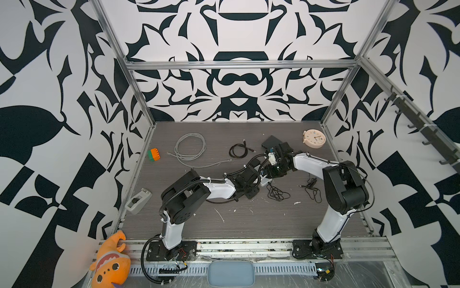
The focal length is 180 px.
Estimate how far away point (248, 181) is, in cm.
73.7
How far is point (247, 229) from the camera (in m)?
0.814
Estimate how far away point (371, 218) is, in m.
0.876
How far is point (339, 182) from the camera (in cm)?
51.1
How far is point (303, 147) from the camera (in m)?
1.109
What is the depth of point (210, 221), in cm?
83.4
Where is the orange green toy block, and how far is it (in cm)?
(153, 154), 105.5 cm
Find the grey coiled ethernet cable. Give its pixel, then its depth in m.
(182, 157), 1.049 m
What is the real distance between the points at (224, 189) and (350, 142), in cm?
82.2
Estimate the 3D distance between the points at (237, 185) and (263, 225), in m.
0.268
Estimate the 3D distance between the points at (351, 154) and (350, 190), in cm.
61.9
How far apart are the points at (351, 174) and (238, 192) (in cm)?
37.4
